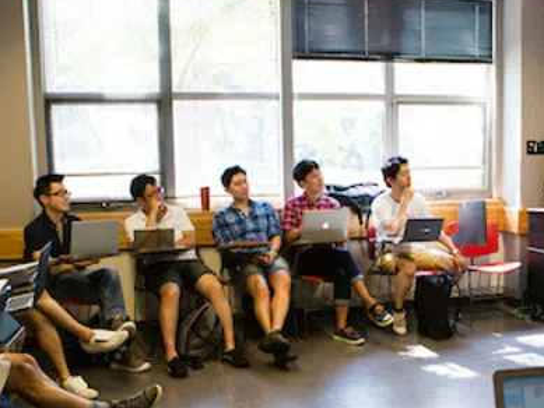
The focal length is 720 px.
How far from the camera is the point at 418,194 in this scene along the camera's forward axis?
590 cm

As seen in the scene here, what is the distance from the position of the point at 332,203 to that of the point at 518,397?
428 cm

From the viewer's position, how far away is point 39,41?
5946mm

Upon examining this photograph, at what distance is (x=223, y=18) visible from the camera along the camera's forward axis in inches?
244

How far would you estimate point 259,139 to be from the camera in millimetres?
6272

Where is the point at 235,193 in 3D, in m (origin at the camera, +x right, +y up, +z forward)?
(-0.26, 0.08, 5.57)

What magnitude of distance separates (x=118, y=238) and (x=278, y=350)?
1.35 m

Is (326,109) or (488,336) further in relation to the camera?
(326,109)

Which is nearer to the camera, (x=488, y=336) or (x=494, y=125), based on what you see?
(x=488, y=336)

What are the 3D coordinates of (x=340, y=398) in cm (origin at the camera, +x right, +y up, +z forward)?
(40, -114, 415)

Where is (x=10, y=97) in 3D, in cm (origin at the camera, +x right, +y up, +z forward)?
(-188, 77, 564)

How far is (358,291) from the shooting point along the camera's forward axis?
18.5ft

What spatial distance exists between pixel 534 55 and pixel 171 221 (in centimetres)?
347

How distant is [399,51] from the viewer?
6423mm

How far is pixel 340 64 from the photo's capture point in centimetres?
642

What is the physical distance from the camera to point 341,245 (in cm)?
595

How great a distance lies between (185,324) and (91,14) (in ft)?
8.49

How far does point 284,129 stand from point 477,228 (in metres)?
1.84

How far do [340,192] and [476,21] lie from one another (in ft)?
6.88

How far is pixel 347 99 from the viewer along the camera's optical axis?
253 inches
